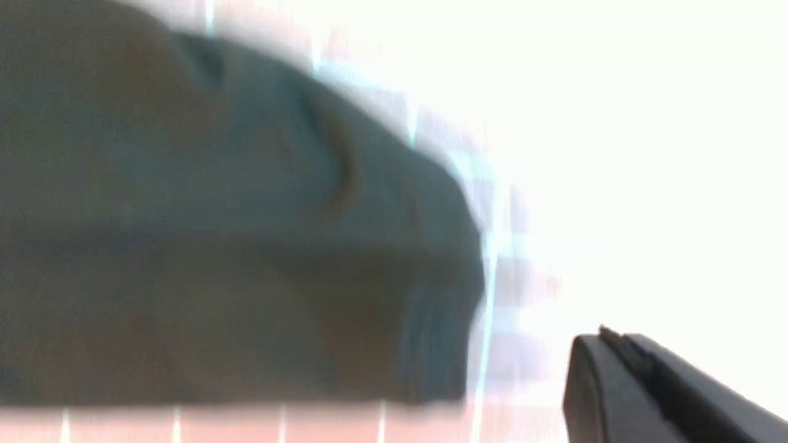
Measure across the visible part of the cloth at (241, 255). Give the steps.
Physical span ≈ 16.1 cm
Edge pixels: (241, 47), (241, 401)
Span in the image = 401 - 47 = 354 px
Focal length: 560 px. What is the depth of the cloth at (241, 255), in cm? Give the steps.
Distance from the camera = focal length · physical span / span in the image = 560 · 16.1 / 354 = 25.5 cm
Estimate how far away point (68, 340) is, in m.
0.24
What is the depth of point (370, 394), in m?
0.27
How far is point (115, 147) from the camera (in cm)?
24.2
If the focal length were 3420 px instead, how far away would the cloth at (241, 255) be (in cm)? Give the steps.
Distance from the camera = focal length · physical span / span in the image = 3420 · 16.1 / 354 = 155.5 cm
